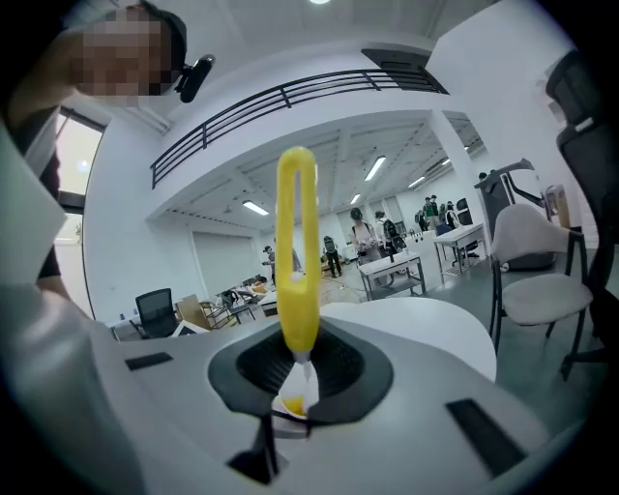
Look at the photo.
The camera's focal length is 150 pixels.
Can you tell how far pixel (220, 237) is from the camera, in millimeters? approximately 4241 mm
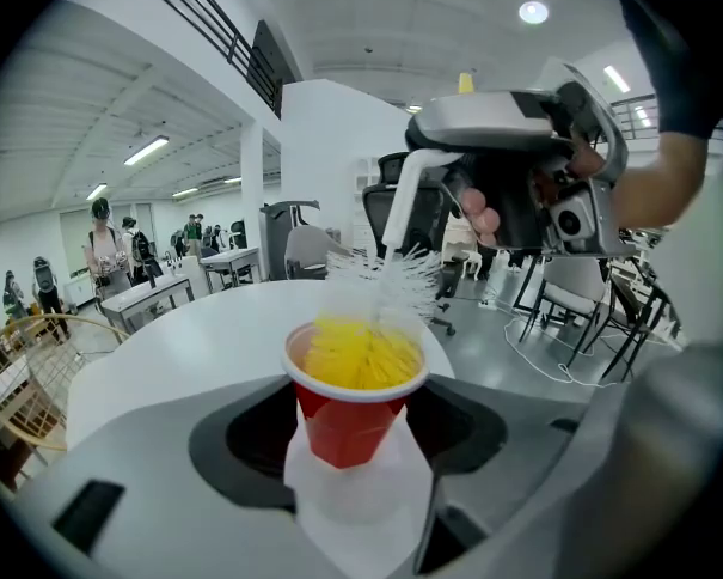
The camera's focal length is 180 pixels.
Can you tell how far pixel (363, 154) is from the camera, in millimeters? approximately 2696 mm
